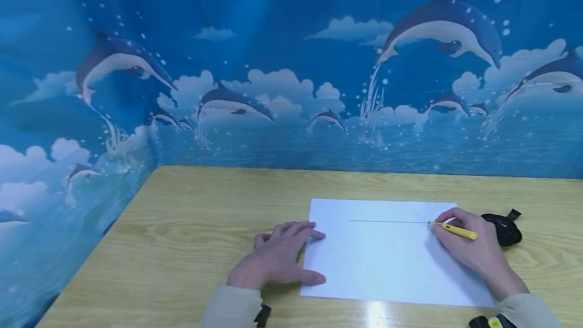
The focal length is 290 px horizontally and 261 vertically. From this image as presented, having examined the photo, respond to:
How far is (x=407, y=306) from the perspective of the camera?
0.45m

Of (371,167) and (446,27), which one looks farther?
(371,167)

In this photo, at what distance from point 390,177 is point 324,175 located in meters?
0.15

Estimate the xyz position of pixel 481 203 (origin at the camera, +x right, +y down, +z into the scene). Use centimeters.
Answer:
(38.0, 8.7, 55.8)

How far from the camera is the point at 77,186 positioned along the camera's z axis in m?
0.56

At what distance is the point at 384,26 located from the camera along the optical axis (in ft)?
1.39

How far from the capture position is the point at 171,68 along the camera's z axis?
557mm

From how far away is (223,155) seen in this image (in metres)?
0.70

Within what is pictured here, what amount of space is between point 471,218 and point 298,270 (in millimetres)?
286

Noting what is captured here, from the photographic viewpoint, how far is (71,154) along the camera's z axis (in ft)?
1.75

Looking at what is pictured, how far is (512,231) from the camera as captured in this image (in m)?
0.50

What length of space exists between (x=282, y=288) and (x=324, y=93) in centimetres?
38.0

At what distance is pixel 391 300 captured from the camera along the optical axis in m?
0.46

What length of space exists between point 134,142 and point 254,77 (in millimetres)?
303

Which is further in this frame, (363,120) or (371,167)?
(371,167)

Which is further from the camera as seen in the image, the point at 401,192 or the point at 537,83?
the point at 401,192

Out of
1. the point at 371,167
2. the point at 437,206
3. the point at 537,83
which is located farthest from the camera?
the point at 371,167

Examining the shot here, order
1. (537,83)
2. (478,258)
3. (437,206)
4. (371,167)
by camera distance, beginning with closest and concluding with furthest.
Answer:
1. (478,258)
2. (537,83)
3. (437,206)
4. (371,167)

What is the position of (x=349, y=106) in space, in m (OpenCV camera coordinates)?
(0.111, -0.121, 0.542)

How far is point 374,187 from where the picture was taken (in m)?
0.63

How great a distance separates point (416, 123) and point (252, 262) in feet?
1.31

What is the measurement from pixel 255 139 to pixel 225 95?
0.435ft

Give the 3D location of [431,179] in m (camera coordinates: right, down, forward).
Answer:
(0.312, 0.039, 0.628)
